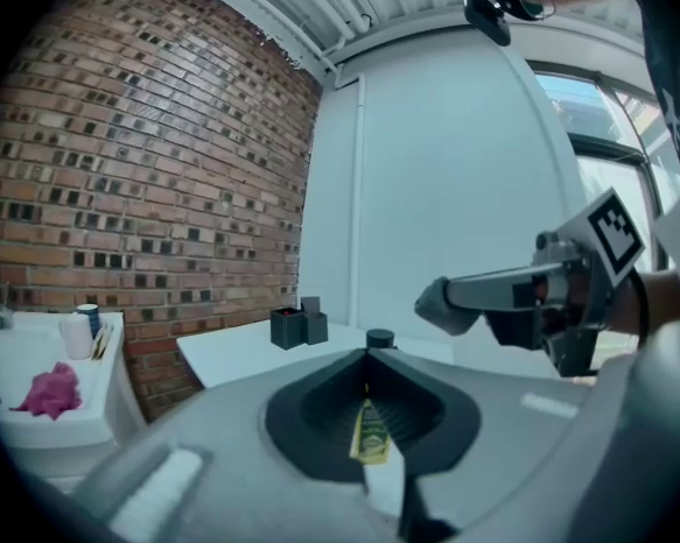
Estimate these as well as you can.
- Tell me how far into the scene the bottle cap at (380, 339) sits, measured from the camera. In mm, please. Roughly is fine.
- 173 mm
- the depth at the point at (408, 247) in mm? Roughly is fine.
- 661 mm
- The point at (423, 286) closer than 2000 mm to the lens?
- Yes
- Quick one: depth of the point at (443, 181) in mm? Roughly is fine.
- 574 mm
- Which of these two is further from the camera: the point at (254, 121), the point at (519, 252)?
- The point at (254, 121)
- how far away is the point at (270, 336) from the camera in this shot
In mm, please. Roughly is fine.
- 621 mm
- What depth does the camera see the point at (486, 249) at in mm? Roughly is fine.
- 494 mm
